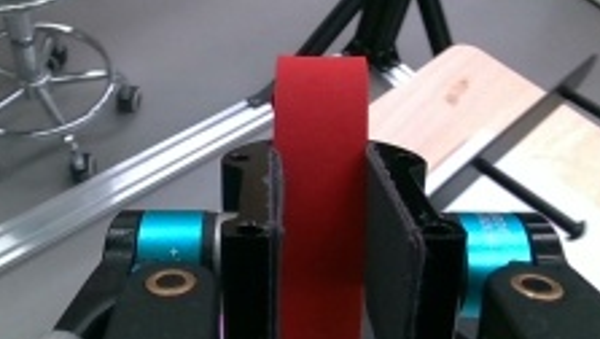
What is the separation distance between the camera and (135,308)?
6.6cm

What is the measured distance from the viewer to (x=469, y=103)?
55.5cm

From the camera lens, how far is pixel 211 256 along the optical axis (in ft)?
0.27

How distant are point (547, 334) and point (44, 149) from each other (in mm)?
1243

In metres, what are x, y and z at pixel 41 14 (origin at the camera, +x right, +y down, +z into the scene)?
(-0.655, -0.393, 1.426)

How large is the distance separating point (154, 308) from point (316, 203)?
0.04m

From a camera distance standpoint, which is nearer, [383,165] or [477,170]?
[383,165]

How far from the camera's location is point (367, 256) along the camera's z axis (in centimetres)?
10.4

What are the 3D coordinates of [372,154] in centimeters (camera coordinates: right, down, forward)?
(1.3, -0.3, 10.3)

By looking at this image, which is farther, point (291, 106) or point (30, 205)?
point (30, 205)

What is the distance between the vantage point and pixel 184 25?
4.911 feet

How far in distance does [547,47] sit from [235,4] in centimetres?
92.4

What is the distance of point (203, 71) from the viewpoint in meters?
1.41

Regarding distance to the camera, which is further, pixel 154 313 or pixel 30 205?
pixel 30 205

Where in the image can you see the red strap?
(316,246)

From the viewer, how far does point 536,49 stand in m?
1.73

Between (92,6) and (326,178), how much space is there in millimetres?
1534

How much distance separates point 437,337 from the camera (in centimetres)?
8.1
